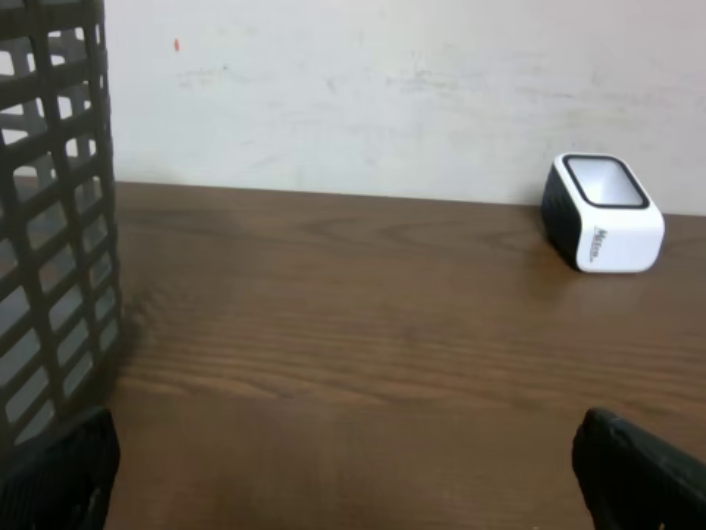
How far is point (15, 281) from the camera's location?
0.632 feet

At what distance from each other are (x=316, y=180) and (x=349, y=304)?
0.226 metres

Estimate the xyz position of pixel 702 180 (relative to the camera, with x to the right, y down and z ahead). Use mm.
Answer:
(440, -107, 603)

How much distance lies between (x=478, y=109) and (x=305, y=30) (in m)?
0.212

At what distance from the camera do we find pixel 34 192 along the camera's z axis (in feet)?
0.641

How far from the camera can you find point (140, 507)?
249 millimetres

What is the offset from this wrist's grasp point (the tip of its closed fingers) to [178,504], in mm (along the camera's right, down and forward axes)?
(-91, 94, 157)

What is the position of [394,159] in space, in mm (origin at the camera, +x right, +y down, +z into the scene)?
(50, -127, 579)

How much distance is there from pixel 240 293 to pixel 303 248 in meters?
0.097

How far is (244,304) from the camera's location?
404 mm

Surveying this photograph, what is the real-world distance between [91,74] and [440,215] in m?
0.422

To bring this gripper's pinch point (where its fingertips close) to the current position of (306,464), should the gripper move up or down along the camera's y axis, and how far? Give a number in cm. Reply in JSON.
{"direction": "down", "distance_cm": 8.3}

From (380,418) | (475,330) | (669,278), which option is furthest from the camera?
(669,278)

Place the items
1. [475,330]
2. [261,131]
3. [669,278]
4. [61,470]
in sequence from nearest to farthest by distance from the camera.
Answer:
1. [61,470]
2. [475,330]
3. [669,278]
4. [261,131]

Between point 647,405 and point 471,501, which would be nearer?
point 471,501

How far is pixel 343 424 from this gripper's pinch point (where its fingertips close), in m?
0.221

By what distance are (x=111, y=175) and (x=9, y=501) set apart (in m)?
0.223

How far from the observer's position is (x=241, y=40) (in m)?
0.504

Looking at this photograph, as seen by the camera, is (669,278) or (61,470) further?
(669,278)

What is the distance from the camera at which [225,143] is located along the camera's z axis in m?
0.563

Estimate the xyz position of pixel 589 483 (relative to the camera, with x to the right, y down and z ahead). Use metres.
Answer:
(0.044, 0.041, 0.090)

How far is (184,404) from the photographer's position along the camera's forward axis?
311 millimetres

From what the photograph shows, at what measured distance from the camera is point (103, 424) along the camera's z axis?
91 mm

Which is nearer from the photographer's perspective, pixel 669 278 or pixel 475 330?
pixel 475 330

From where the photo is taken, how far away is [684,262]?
51.8 cm

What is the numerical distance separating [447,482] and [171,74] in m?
0.488

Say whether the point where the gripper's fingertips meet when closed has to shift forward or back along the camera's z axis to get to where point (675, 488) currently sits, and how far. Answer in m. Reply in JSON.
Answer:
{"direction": "back", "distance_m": 0.030}
